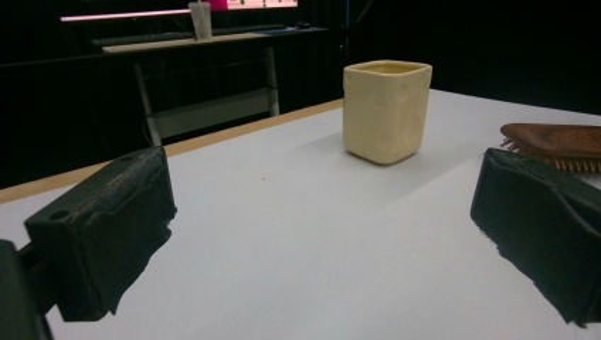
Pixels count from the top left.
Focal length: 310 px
The physical width of the cream square cup at [387, 109] comes out to 0.098m.
The distance between the camera and the brush at [553, 139] comes out to 0.357m.
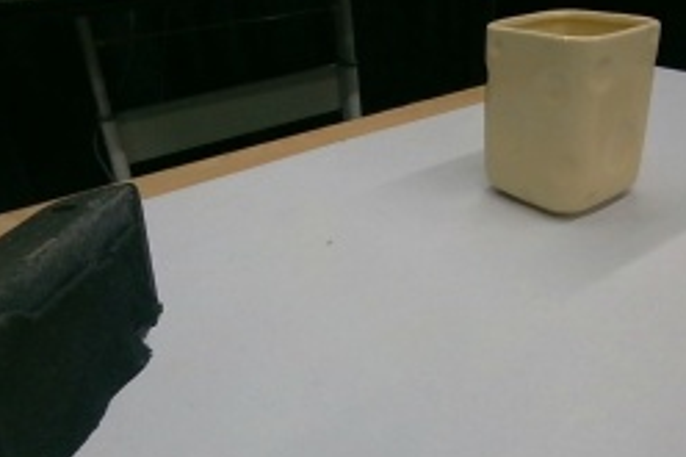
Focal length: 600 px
The physical width of the cup at [568, 106] comes out to 0.098m.
The distance between the camera and the cup at [568, 106] comes out to 0.338m.
